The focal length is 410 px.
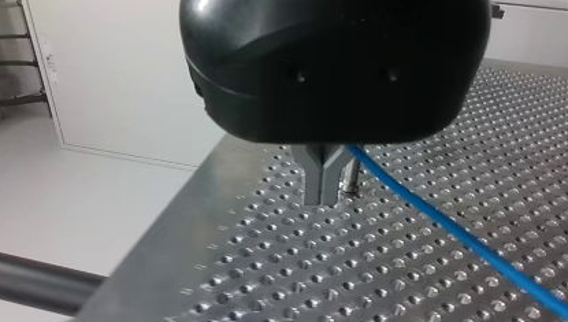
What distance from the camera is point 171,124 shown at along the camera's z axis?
4.909ft

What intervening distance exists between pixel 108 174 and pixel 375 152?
132.9 centimetres

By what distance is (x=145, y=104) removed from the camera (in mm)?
1485

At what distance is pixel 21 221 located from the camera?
1284mm

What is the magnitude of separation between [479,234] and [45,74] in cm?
162.5

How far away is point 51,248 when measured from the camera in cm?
119.8

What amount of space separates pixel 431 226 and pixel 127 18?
4.243ft

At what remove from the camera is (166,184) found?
1.489m

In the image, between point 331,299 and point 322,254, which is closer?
point 331,299

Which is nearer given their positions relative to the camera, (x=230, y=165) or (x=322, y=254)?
(x=322, y=254)

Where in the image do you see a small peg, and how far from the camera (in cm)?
(349, 184), 34.4 cm

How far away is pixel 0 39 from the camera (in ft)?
5.613

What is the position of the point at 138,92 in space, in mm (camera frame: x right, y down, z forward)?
(-504, -238, 1466)

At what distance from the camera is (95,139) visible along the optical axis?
1.618 m

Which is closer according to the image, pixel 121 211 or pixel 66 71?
pixel 121 211

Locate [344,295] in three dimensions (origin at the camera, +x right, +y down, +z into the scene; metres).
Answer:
(0.036, 0.081, 0.249)

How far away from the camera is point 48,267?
28.9 cm

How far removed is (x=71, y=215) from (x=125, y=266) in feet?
3.966
